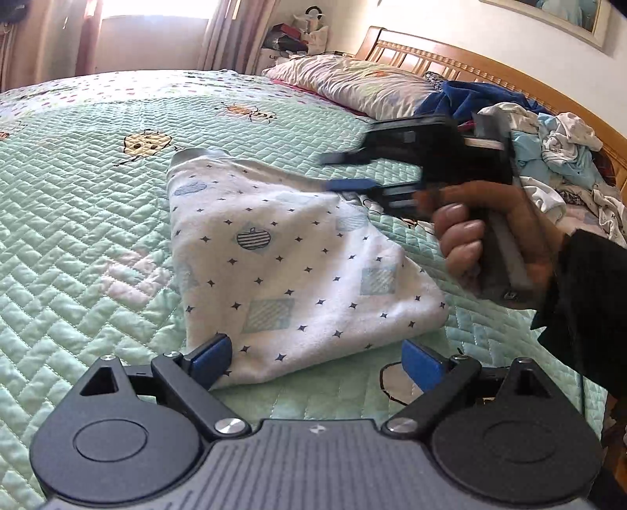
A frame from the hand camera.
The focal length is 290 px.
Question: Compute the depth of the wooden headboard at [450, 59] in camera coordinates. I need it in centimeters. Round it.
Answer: 107 centimeters

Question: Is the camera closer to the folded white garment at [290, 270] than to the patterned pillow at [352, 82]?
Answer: yes

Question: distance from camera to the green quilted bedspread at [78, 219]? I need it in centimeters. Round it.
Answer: 19 centimeters

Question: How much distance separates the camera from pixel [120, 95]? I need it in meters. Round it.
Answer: 0.54 meters

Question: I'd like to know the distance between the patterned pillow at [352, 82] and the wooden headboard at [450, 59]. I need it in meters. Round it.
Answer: 0.65 meters

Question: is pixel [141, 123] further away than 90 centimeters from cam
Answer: no

